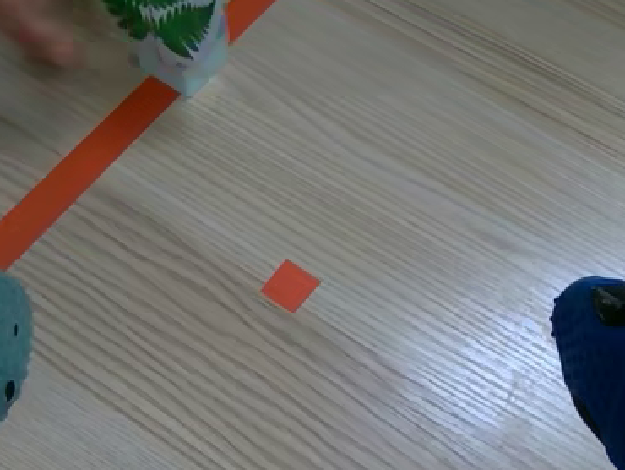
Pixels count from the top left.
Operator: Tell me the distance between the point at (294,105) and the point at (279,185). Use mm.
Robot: 49 mm
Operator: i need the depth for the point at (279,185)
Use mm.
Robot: 323 mm
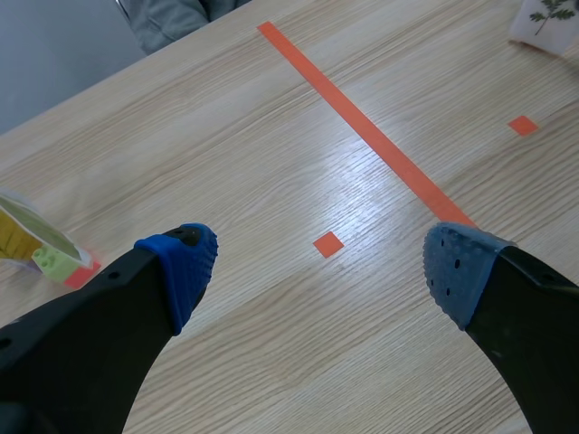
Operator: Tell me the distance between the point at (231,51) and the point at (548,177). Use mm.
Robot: 386 mm
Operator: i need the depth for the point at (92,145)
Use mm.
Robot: 436 mm
